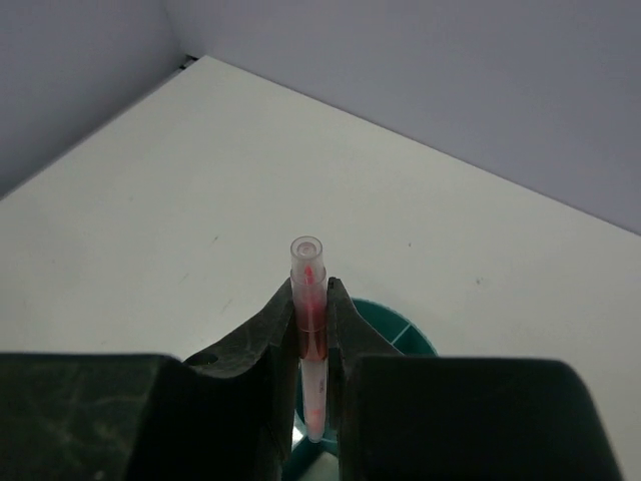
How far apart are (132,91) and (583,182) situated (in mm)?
696

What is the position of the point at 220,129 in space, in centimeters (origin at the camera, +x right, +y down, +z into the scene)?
(-15.8, -15.7, 57.1)

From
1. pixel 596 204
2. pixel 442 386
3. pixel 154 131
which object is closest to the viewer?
pixel 442 386

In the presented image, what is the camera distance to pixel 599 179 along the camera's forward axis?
405mm

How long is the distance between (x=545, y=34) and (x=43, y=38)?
623 millimetres

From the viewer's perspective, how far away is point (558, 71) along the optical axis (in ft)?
1.160

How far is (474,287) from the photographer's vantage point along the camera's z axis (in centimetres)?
40.5

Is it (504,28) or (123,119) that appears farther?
(123,119)

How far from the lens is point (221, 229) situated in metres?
0.472

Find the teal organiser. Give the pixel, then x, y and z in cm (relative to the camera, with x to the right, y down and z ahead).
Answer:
(413, 338), at (6.2, 7.5, 29.3)

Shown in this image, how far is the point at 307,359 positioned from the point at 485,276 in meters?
0.322

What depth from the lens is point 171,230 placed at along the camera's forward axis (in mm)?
477

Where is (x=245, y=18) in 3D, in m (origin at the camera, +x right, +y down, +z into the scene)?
(-0.119, -0.312, 0.556)

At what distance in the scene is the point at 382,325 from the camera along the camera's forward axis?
0.301 metres

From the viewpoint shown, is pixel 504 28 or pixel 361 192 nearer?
pixel 504 28

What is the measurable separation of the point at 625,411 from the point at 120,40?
80.2 cm

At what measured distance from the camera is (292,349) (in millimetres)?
119

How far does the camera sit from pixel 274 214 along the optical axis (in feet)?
1.564

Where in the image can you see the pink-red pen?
(308, 256)
